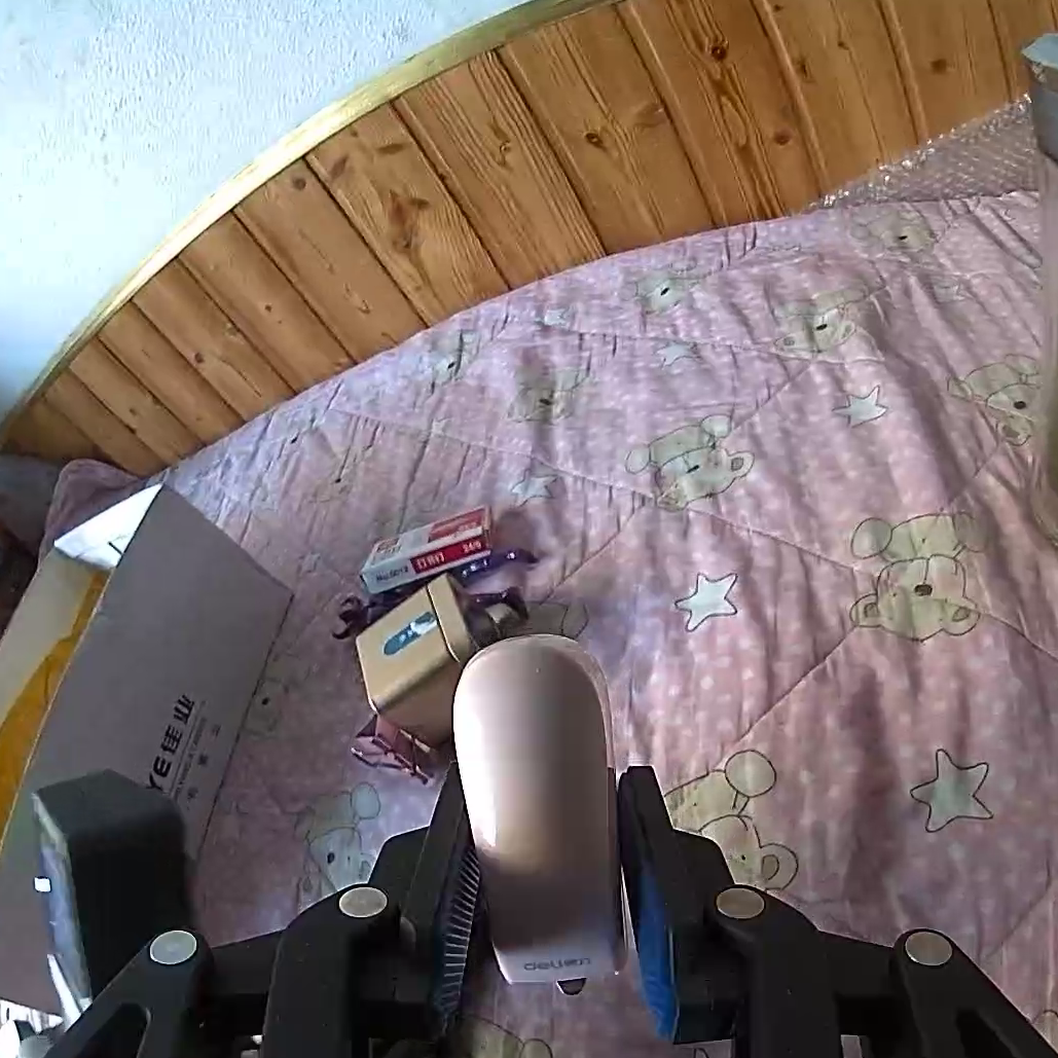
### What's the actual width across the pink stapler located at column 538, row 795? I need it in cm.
2 cm

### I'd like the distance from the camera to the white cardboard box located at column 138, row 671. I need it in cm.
29 cm

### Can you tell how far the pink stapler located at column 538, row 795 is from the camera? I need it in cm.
9 cm

